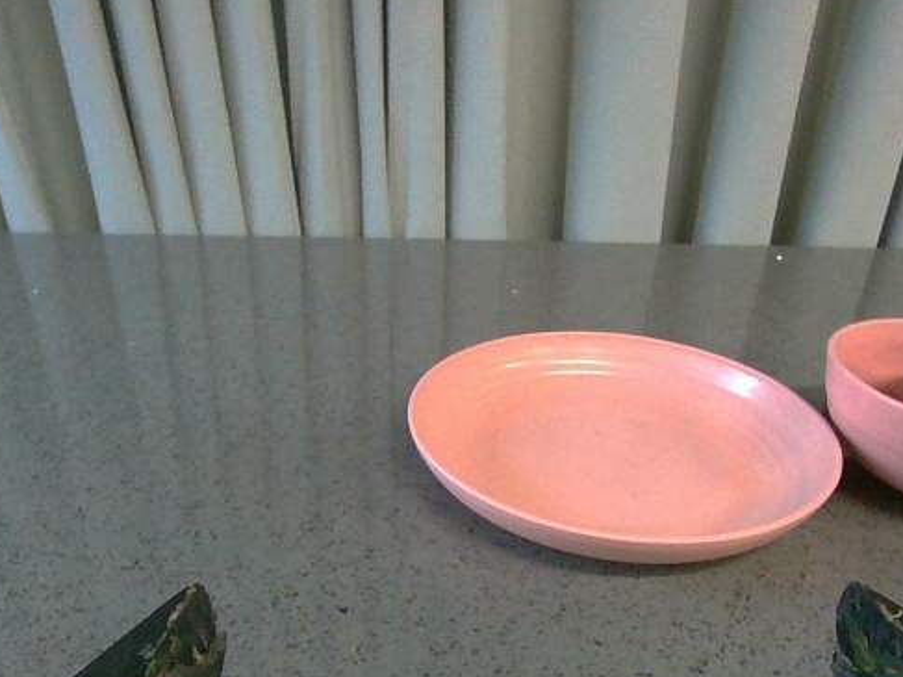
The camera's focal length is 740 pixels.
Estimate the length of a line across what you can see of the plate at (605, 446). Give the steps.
True size: about 17.8 cm
Edges: (408, 420), (839, 474)
Size in pixels = sqrt((839 - 408)^2 + (474 - 420)^2) = 434 px
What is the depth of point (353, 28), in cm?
63.3
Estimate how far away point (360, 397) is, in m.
0.414
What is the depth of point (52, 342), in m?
0.480
